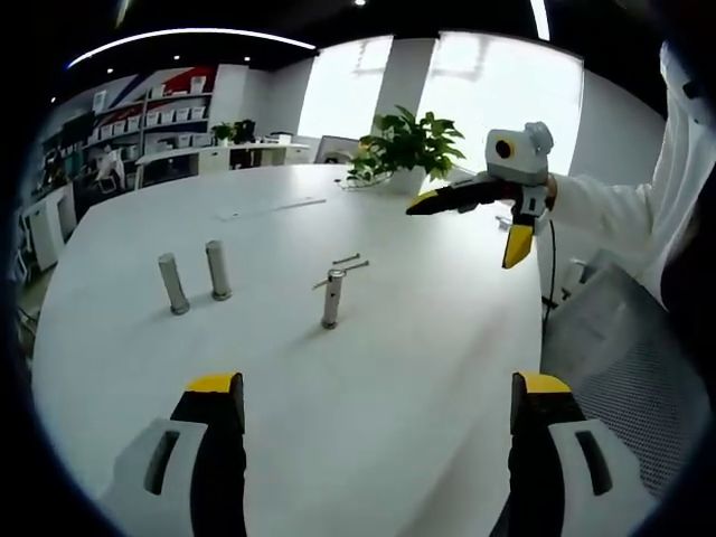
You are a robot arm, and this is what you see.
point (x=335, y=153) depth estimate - 187 centimeters.
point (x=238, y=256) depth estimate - 31 centimeters.
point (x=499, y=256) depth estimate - 54 centimeters.
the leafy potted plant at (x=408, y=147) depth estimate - 78 centimeters.
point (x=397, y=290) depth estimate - 32 centimeters.
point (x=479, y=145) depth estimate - 206 centimeters.
